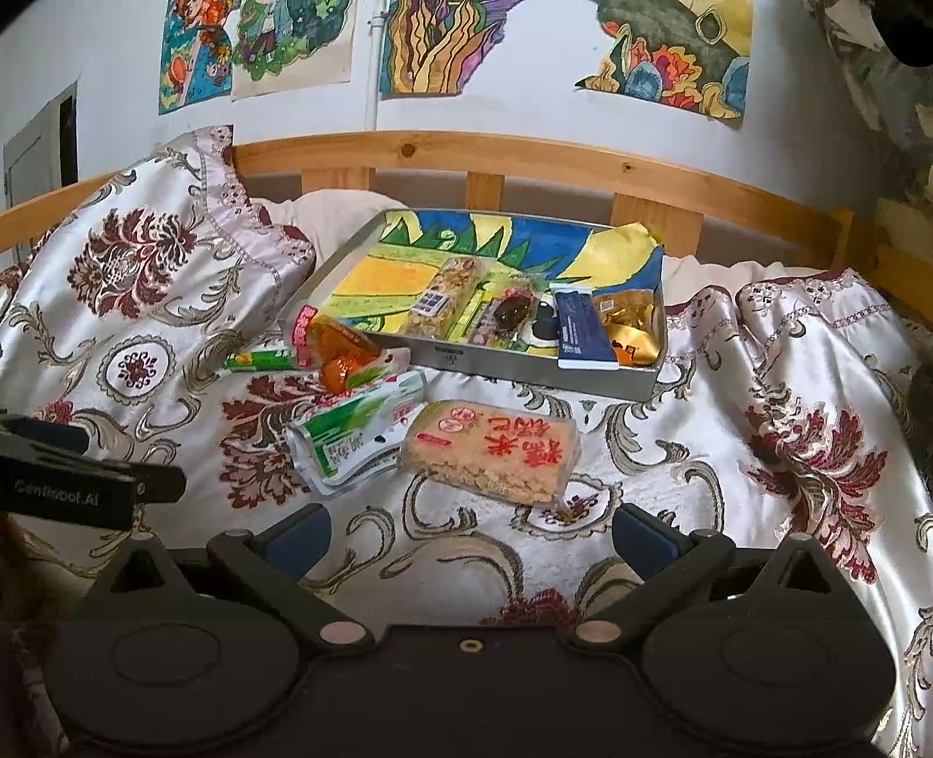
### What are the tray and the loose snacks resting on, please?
A bed with a patterned cover

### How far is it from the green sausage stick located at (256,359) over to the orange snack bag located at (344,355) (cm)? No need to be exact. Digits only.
10

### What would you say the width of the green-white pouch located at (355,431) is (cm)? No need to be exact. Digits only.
5

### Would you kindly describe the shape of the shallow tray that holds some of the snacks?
The tray is rectangular.

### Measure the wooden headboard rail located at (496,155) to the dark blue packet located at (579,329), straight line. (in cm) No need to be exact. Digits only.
29

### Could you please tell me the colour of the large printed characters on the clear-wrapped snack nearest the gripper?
Red

